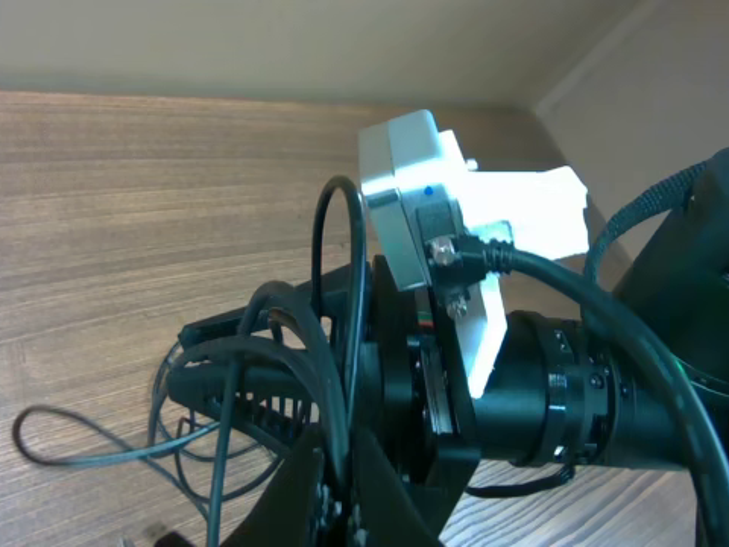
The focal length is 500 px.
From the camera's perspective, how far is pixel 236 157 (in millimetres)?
598

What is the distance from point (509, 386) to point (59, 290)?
1.356 feet

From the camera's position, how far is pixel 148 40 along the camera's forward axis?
535 millimetres

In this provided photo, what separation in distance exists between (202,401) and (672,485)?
0.720 m

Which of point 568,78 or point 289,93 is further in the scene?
point 568,78

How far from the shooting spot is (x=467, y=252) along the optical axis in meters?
0.135

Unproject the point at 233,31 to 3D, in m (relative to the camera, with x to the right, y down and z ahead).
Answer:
(-0.154, -0.285, 0.571)

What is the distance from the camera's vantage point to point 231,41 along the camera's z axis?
0.582m

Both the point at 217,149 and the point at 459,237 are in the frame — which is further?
the point at 217,149

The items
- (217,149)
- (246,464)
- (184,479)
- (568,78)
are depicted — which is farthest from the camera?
(568,78)

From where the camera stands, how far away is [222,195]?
56.2 cm

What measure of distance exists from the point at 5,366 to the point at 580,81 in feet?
3.274

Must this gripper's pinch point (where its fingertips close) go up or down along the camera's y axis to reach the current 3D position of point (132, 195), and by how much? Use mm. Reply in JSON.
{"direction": "up", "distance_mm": 117}

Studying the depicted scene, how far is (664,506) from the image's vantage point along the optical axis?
0.646 metres

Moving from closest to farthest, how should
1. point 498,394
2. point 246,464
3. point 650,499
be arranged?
point 498,394, point 246,464, point 650,499

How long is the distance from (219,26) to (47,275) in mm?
334

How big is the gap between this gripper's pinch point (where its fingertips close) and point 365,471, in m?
0.024

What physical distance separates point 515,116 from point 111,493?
910mm

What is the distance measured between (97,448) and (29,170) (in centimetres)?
28.2

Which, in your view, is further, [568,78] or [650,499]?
[568,78]

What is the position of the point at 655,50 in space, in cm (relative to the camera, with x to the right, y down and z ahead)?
(48.9, -37.4, 84.4)

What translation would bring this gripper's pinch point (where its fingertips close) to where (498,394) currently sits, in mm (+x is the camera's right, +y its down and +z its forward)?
(52, 8, 78)

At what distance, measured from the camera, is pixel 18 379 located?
15.07 inches

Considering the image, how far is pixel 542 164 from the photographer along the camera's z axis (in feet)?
3.053

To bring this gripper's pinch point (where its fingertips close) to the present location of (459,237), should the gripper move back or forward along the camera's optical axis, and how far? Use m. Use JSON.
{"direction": "forward", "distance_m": 0.041}

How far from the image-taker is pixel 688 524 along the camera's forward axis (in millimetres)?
651

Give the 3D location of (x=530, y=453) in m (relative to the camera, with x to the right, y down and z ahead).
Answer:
(0.060, 0.066, 0.181)
